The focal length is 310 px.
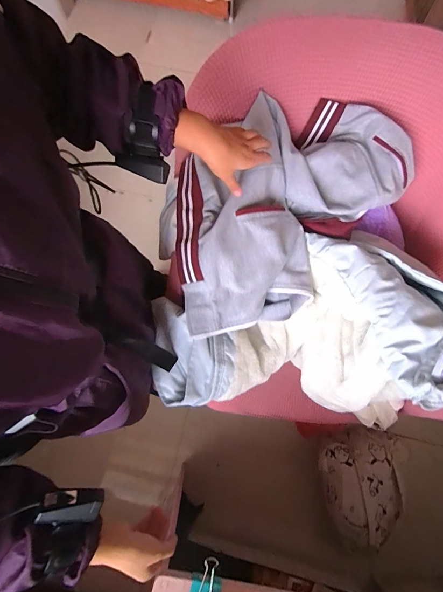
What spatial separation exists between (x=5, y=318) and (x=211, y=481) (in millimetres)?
1359

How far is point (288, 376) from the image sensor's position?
832mm

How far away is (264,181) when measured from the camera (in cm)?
58.7

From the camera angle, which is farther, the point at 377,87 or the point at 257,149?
the point at 377,87

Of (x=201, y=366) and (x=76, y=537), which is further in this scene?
(x=201, y=366)

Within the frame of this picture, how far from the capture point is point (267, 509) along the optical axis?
1264 mm

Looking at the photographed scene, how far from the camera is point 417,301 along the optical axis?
1.779ft

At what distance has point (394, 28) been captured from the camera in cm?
57.2

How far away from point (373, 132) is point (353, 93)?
99 millimetres

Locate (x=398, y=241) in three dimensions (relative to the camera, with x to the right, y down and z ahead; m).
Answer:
(0.411, -0.125, 0.703)

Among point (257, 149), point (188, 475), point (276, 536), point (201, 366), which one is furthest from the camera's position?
point (188, 475)

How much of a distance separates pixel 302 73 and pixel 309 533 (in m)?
1.52

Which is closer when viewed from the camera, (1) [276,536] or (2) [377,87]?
(2) [377,87]

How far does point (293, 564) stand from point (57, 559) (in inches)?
41.93

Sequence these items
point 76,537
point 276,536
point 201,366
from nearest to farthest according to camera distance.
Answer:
point 76,537
point 201,366
point 276,536

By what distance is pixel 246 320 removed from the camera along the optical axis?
0.59 meters

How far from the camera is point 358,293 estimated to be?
55.7 centimetres

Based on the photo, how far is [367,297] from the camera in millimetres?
554

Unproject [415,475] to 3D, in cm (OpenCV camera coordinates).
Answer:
(80.3, 74.3, 123.8)

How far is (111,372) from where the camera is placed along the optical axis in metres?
0.45

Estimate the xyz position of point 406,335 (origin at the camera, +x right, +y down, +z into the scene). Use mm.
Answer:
(310, 66, 503)

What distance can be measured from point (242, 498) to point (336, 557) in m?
0.40

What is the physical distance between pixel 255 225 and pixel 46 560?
0.55 meters
